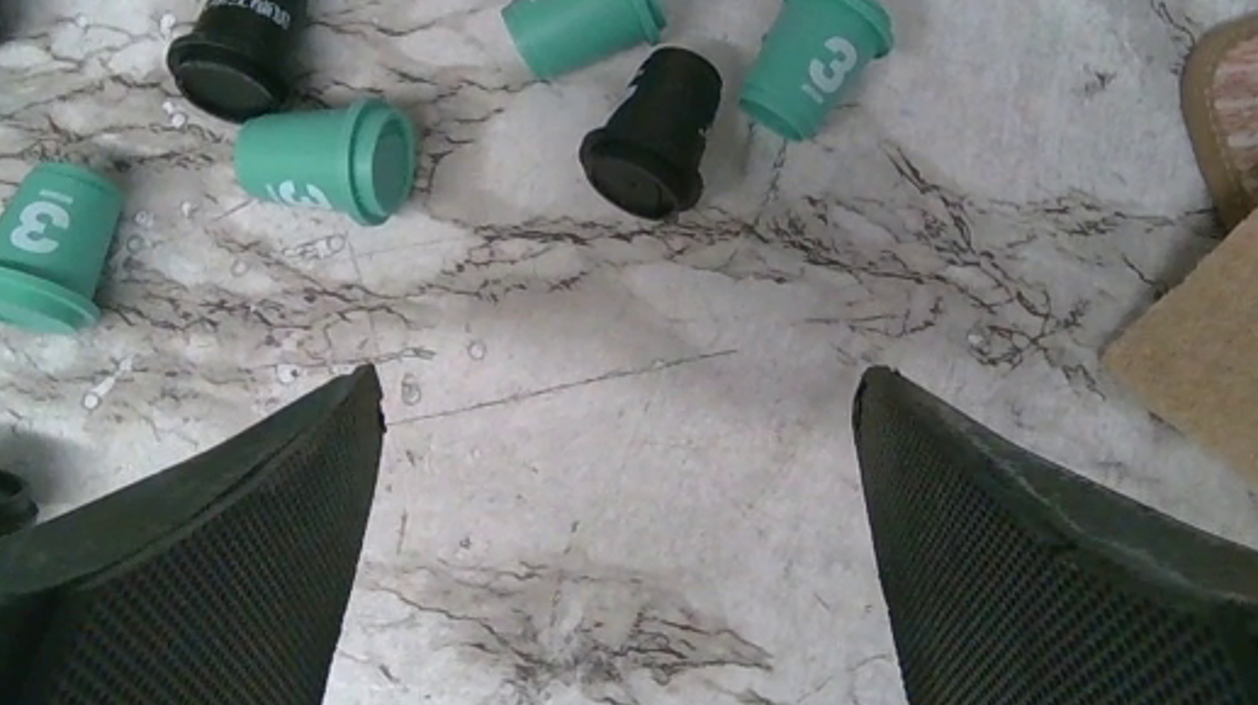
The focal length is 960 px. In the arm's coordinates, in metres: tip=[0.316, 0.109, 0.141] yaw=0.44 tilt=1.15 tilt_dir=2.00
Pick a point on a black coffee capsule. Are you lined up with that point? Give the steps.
Black coffee capsule: at (641, 159)
Where the gripper would land if lowered straight down: (610, 471)
Gap right in the picture ≈ 0.009 m
Gap up in the picture ≈ 0.080 m
Picture right, in the arm's axes = (cos(yaw), sin(yaw)) = (cos(0.44), sin(0.44)) = (0.905, 0.426)
Picture up, in the arm's axes = (-sin(yaw), cos(yaw)) = (-0.426, 0.905)
Move = gap right × picture right + gap up × picture up = 0.009 × (0.905, 0.426) + 0.080 × (-0.426, 0.905) = (-0.026, 0.076) m
New position = tip + move = (0.316, 0.109) + (-0.026, 0.076) = (0.290, 0.185) m
Length of the move = √((-0.026)² + 0.076²) = 0.080 m
Lined up (within 0.02 m)? 0.080 ≥ 0.02, so no
